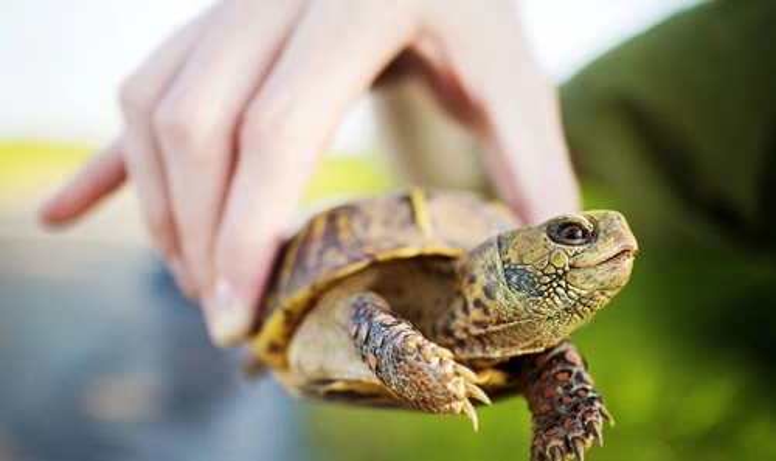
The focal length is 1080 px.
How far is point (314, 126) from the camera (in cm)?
32.5
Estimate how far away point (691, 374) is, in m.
0.444
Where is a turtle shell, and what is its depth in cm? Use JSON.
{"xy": [368, 247], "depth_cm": 30.3}
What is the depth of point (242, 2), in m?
0.341
